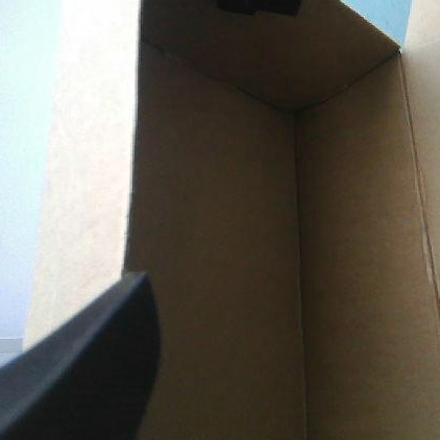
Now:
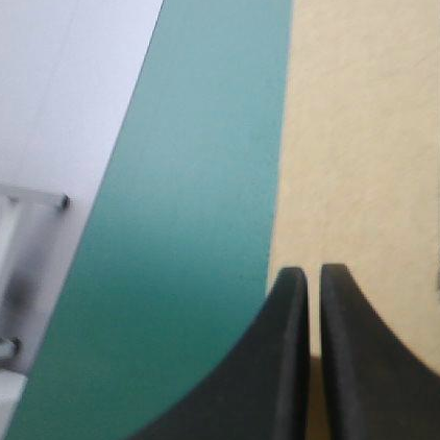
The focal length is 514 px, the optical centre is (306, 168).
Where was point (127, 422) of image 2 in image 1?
out of view
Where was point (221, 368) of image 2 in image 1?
on the gripper
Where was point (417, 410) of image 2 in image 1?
on the gripper
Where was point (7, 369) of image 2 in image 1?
out of view
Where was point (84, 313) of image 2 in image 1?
out of view
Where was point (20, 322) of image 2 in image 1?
out of view
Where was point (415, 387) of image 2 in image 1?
on the gripper
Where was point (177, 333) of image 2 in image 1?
out of view
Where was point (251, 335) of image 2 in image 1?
on the gripper
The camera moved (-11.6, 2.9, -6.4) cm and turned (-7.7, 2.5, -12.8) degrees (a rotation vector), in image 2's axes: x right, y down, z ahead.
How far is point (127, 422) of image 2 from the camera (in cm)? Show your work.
Match in image 1: out of view, so can't triangulate
Estimated depth ≈ 54.4 cm
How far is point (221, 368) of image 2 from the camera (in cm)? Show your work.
Match in image 1: it moves with the camera, so can't triangulate
Estimated depth ≈ 7.7 cm
